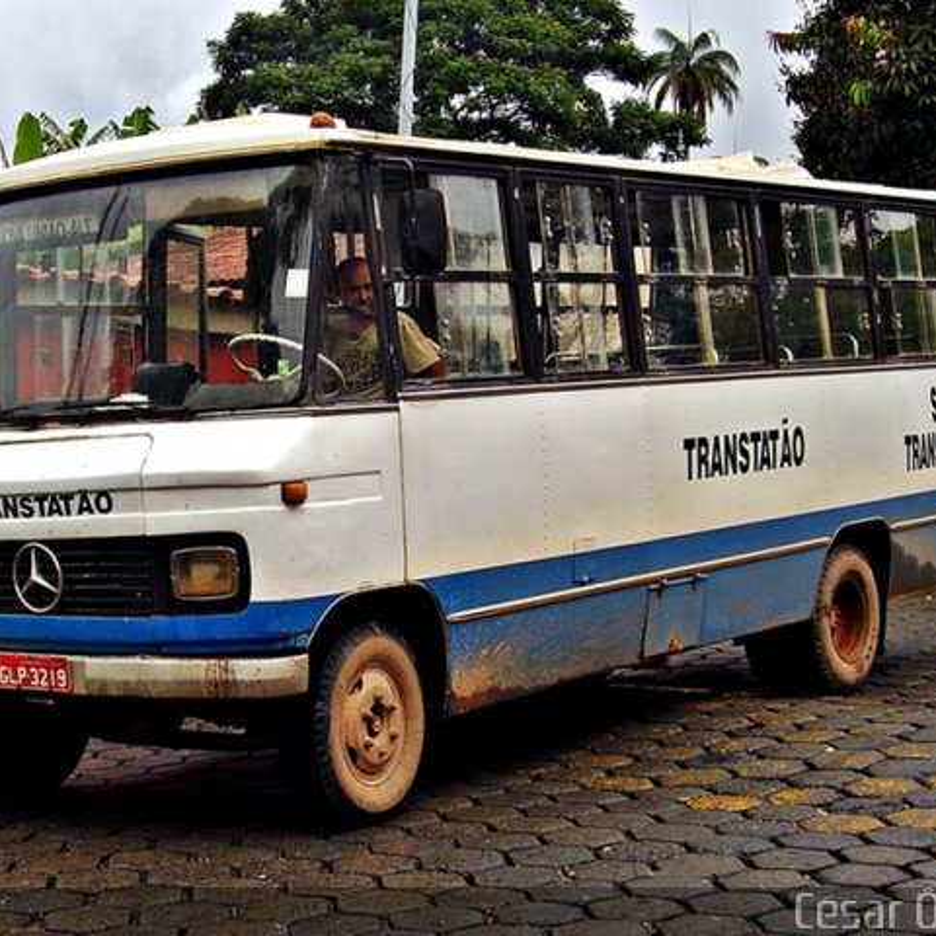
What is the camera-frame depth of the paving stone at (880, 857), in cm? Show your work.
Edge pixels: (841, 854), (928, 858)
Actual size across the view ≈ 28.3 cm
Size in pixels = √((928 - 841)² + (858 - 854)²) = 87 px
Focal length ≈ 1840 px
Distance = focal length × actual size / size in pixels = 1840 × 28.3 / 87 = 598.5 cm
